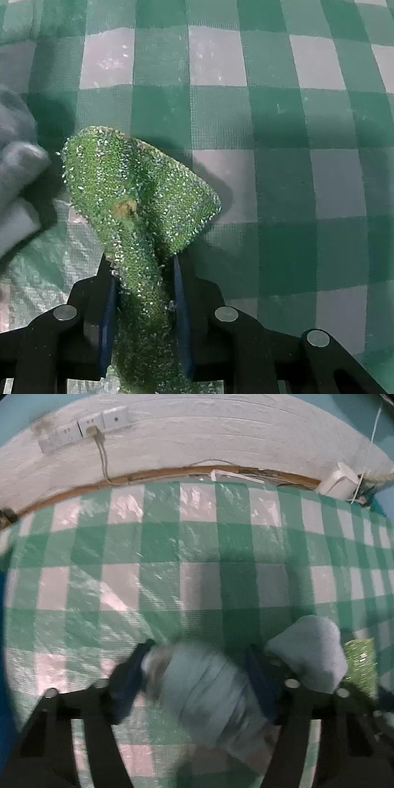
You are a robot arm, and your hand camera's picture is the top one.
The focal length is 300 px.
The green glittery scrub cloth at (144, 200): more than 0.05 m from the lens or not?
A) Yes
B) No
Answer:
A)
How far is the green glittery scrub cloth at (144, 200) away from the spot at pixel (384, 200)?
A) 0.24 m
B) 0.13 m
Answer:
B)
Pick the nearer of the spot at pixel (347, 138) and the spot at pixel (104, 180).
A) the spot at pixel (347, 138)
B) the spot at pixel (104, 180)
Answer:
B)
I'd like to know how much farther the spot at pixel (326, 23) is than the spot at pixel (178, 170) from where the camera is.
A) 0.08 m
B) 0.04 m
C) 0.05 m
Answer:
B)
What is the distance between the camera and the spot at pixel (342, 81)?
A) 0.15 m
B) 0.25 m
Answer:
A)
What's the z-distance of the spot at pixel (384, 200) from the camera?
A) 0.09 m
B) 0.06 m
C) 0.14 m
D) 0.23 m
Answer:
C)
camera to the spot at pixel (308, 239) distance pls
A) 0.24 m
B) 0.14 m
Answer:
B)
